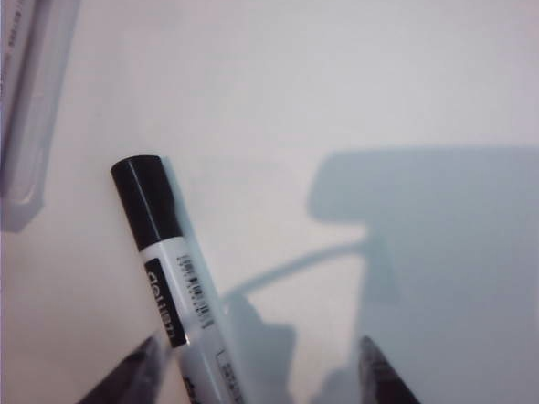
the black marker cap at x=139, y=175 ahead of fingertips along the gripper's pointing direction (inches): 2
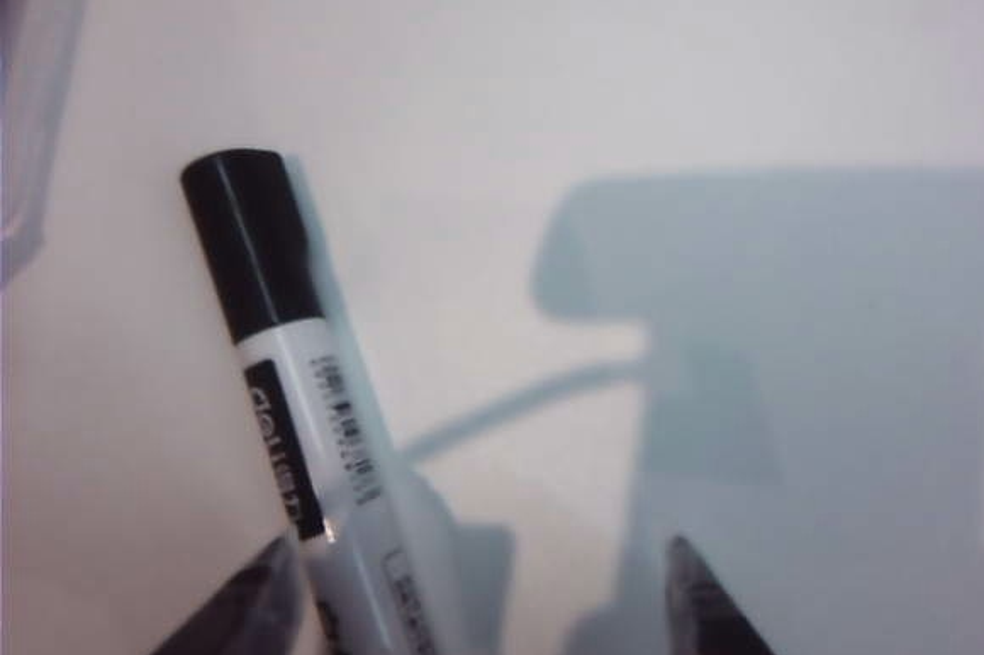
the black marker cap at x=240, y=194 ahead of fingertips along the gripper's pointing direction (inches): 2
